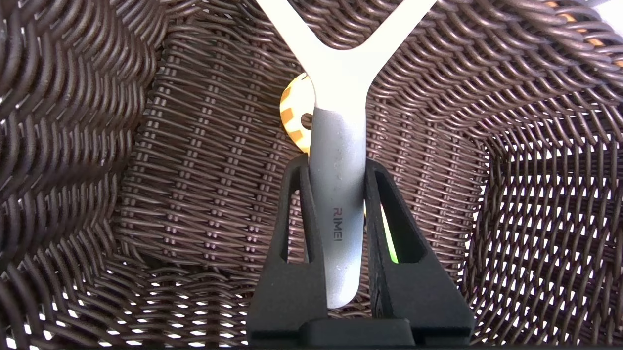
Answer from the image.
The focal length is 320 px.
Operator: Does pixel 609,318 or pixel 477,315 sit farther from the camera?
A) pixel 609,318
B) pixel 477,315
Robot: B
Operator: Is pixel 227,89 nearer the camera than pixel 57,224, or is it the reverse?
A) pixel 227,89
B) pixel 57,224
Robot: B
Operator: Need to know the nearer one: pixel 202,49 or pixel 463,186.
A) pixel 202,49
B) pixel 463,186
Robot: A
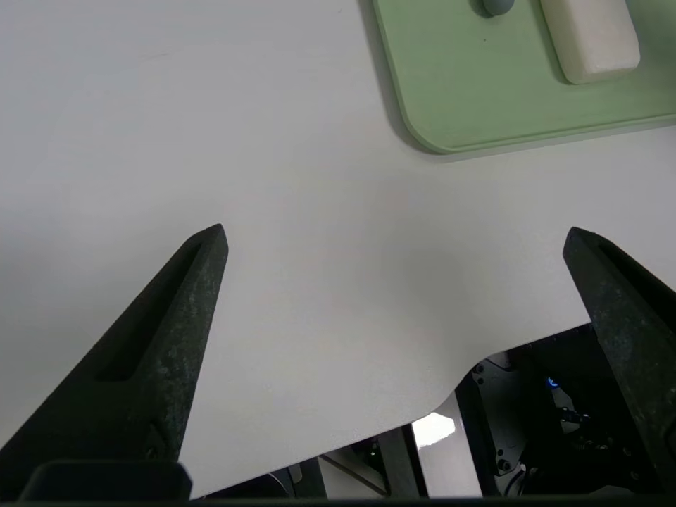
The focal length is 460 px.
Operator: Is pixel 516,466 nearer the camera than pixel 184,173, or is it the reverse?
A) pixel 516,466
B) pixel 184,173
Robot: B
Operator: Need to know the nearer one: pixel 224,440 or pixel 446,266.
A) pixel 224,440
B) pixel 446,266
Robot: A
